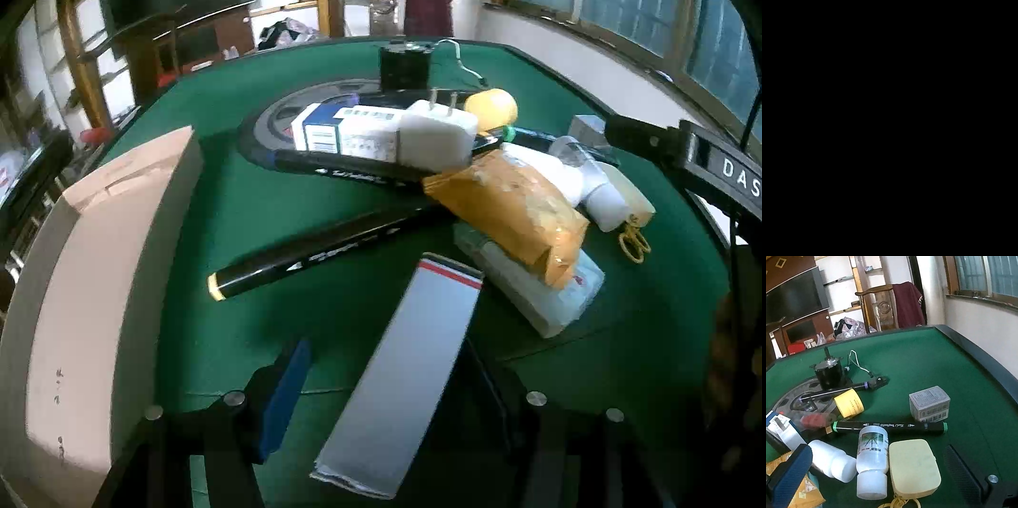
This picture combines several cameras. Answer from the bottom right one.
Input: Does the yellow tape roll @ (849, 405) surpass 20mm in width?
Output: yep
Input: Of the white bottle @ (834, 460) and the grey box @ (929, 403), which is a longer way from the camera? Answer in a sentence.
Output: The more distant is the grey box.
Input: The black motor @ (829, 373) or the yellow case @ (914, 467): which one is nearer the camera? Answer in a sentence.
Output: The nearer one is the yellow case.
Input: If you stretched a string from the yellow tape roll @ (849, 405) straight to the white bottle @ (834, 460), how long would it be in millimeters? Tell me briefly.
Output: About 90mm apart.
